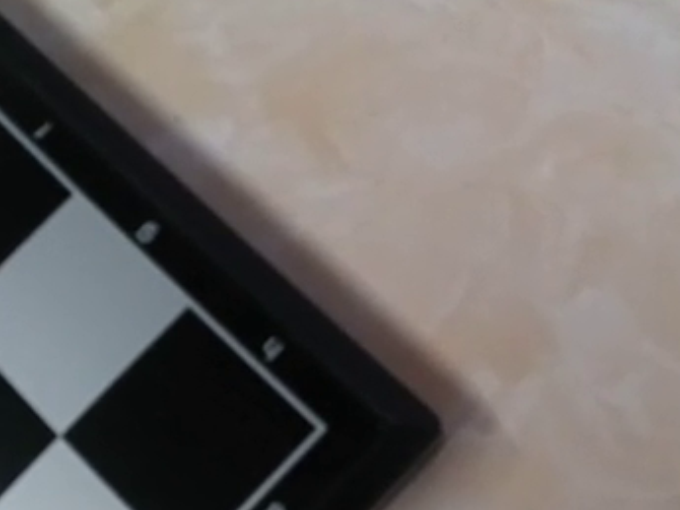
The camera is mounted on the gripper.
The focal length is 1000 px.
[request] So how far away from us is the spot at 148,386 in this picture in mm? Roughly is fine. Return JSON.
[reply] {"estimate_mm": 171}
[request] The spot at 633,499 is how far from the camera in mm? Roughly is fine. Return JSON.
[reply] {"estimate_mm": 172}
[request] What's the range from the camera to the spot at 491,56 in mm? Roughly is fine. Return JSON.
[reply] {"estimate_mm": 205}
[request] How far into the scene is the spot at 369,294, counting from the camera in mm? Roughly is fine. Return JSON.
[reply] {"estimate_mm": 190}
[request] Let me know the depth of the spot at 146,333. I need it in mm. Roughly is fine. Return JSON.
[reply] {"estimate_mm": 174}
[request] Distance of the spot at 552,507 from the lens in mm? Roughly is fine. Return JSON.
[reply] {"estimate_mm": 173}
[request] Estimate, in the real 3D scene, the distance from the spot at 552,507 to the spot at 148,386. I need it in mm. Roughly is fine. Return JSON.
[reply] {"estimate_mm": 74}
